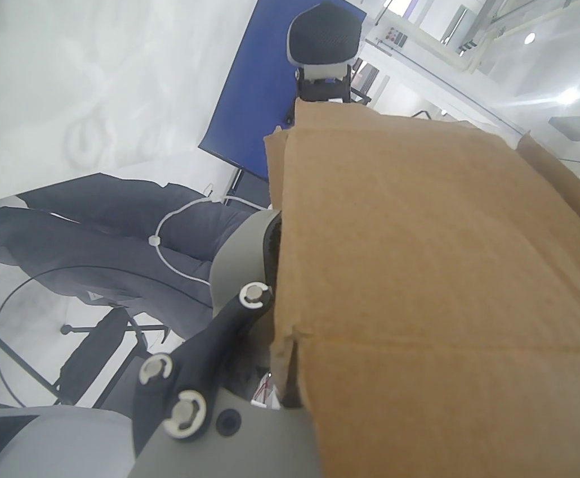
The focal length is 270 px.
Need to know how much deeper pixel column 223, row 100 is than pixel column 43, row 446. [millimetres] 258 mm
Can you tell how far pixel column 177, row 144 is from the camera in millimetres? 449 mm
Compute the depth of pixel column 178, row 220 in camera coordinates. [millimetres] 792 mm
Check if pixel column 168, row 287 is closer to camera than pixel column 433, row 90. Yes
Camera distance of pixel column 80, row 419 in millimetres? 337 mm
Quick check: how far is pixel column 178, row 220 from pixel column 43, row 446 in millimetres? 591 mm
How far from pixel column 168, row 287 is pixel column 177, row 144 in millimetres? 439 mm
